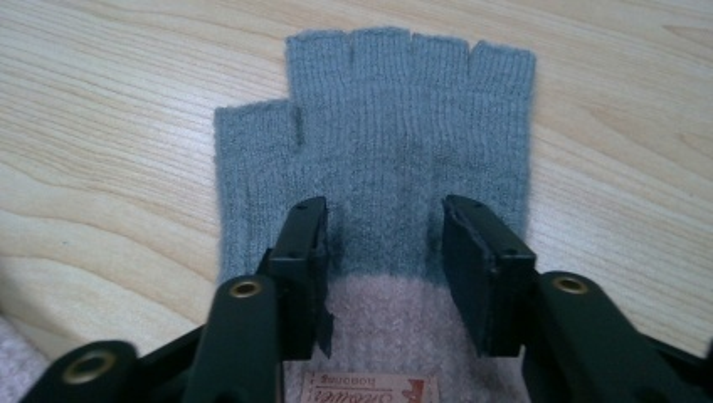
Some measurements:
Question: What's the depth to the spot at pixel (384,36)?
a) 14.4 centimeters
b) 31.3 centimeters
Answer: a) 14.4 centimeters

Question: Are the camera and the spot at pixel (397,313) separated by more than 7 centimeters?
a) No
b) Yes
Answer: b) Yes

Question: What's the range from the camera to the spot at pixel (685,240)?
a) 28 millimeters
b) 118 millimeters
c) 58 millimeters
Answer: b) 118 millimeters

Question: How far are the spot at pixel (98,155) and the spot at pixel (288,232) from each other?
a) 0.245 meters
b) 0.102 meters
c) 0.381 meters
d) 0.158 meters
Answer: b) 0.102 meters

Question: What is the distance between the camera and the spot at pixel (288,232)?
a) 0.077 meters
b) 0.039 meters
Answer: a) 0.077 meters

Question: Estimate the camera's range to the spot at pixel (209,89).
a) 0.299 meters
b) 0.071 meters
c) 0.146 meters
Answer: c) 0.146 meters

